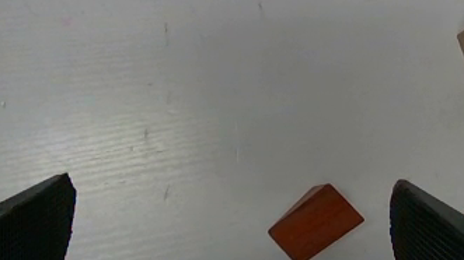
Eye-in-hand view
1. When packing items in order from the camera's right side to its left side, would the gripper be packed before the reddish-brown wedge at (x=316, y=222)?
no
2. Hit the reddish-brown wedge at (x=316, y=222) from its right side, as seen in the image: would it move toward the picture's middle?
yes
